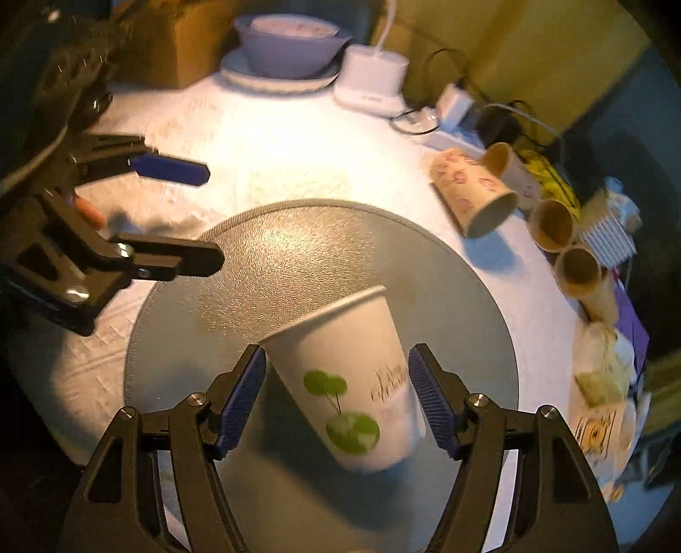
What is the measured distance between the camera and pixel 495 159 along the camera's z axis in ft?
0.919

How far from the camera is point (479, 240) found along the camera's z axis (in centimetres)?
25.5

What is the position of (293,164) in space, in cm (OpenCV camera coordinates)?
(-4.2, -10.9, 23.2)

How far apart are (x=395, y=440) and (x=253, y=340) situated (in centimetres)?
10.5

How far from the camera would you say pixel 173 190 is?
0.188 meters

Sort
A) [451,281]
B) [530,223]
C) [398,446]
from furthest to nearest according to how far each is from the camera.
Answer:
[530,223], [451,281], [398,446]

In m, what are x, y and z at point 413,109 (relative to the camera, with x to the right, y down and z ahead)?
(0.115, -0.256, 0.325)

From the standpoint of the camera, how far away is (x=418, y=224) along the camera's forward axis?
0.237 m

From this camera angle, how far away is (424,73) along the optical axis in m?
0.279

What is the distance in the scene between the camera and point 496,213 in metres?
0.234

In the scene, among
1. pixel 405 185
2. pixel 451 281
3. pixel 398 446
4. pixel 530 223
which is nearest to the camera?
pixel 398 446

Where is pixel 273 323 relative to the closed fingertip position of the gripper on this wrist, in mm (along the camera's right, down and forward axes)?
(-43, -7, 38)

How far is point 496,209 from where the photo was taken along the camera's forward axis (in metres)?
0.229

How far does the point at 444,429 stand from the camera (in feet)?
0.232

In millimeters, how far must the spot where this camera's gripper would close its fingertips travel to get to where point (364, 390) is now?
32

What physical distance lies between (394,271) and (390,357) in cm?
10.9

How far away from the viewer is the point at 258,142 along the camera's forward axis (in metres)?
0.234

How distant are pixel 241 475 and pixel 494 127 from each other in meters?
0.473

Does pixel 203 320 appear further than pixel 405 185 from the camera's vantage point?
No

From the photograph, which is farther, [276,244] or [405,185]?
[405,185]

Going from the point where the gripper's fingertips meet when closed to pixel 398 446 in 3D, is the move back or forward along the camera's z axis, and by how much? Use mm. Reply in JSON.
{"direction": "back", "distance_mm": 30}

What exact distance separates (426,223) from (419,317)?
101mm

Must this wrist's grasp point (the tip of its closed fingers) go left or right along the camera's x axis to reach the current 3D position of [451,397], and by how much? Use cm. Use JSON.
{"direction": "right", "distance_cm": 3.7}

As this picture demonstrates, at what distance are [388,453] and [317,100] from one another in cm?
37.8

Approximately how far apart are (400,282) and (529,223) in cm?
25.6

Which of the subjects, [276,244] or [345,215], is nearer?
[276,244]

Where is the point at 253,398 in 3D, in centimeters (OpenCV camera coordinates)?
(-3.4, 4.9, 9.4)
